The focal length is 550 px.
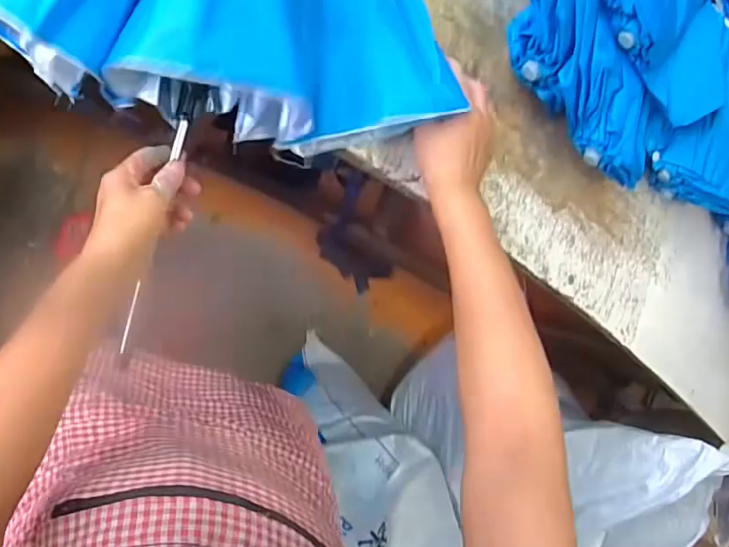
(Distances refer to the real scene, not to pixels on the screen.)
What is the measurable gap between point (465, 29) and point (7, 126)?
930mm

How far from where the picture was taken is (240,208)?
1.190 meters

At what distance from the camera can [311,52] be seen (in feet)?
1.431

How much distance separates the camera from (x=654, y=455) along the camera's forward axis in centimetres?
82.3

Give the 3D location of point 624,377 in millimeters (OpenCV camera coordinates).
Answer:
(943, 316, 1732)

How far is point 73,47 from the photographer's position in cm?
33.3

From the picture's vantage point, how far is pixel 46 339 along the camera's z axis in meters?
0.294

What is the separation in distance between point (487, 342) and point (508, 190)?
0.775ft

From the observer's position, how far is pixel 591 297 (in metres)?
0.633

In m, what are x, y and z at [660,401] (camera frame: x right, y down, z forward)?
(1.100, 0.394, 1.704)

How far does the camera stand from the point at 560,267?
24.08 inches

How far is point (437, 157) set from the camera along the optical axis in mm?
452

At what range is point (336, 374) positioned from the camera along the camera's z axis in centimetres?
124.2

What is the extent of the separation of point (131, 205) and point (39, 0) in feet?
0.561

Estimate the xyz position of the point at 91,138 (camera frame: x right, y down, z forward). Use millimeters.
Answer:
(-565, -303, 1042)

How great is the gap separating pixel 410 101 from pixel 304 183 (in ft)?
2.703
